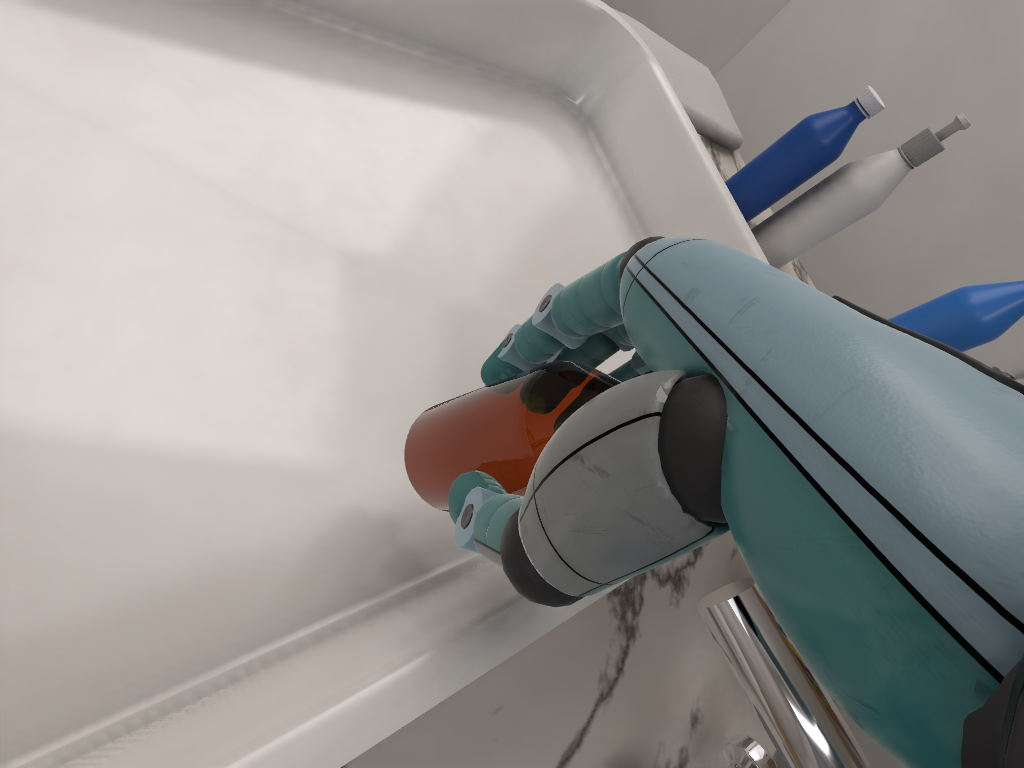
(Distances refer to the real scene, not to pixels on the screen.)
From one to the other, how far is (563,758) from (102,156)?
0.395 metres

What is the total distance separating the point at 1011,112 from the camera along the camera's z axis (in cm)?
87.7

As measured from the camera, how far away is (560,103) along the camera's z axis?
558mm

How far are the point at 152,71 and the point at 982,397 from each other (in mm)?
395

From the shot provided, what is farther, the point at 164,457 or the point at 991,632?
the point at 164,457

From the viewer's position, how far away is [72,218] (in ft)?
0.781

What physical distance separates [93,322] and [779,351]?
272 millimetres

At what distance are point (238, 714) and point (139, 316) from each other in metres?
0.180

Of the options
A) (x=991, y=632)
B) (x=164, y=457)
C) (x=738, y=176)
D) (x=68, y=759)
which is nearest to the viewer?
(x=991, y=632)

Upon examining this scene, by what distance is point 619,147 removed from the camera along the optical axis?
54.7cm

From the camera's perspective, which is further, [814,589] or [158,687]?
[158,687]

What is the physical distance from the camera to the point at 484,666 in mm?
173

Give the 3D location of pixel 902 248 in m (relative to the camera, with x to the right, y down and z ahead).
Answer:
(0.781, -0.271, 1.016)

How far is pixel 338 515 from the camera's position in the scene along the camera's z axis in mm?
252

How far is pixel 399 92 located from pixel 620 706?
1.538ft

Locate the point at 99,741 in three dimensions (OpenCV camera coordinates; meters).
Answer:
(-0.140, 0.122, 0.173)

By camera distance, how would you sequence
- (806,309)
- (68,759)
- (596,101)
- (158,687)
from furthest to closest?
(596,101), (158,687), (68,759), (806,309)

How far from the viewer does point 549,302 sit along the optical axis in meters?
0.190

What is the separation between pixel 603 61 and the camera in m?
0.534

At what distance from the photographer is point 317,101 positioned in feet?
1.167

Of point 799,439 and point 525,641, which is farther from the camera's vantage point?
point 525,641

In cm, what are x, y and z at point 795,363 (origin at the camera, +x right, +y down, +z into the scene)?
(4.2, -0.3, 7.5)

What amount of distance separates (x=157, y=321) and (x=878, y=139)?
1279mm
